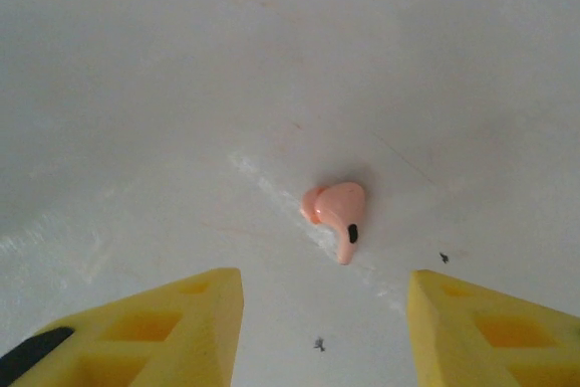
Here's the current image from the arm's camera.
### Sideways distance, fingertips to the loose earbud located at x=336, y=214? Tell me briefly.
Close to 0.4 cm right.

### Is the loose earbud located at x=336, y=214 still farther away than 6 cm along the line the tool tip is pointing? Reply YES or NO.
NO

